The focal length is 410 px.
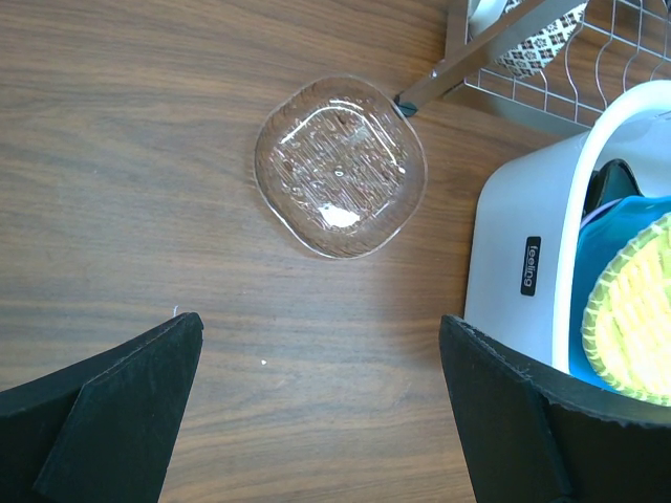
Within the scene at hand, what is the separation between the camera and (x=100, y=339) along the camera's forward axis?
30.1 centimetres

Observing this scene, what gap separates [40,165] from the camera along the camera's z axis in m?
0.285

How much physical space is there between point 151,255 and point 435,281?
253 millimetres

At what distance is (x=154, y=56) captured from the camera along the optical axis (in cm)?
30.9

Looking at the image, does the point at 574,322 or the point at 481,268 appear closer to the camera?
the point at 574,322

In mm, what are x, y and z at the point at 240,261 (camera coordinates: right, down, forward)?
(-83, 5, 334)

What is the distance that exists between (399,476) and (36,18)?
1.560ft

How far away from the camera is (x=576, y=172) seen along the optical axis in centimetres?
26.5

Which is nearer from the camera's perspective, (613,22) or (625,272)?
(625,272)

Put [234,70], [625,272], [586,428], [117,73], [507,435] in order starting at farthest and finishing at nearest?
1. [234,70]
2. [117,73]
3. [625,272]
4. [507,435]
5. [586,428]

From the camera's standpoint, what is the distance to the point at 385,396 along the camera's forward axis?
0.381 meters

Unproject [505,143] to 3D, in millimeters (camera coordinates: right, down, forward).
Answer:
(169, -116, 421)

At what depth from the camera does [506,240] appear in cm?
34.4

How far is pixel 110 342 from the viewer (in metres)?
0.303

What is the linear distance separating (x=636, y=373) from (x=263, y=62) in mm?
382

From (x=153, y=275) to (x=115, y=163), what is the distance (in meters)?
0.087

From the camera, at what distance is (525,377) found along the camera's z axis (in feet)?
0.282
